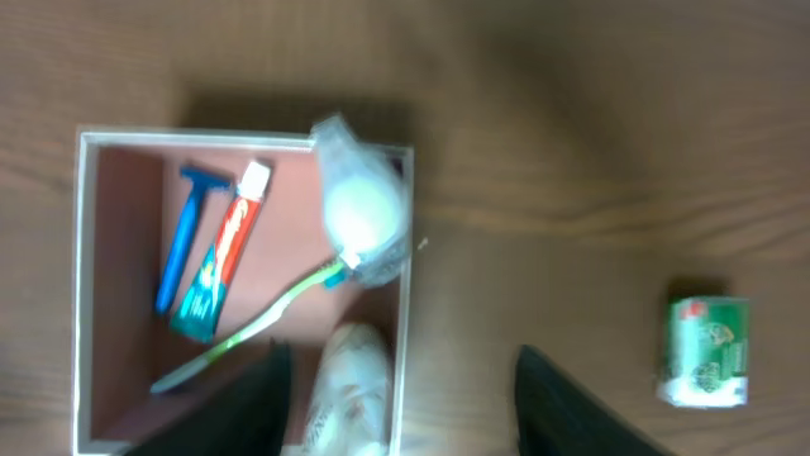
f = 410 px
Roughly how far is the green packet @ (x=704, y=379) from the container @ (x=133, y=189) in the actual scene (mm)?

About 457 mm apart.

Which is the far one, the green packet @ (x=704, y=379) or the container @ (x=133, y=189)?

The more distant is the green packet.

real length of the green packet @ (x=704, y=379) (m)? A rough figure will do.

Somewhere around 0.09 m.

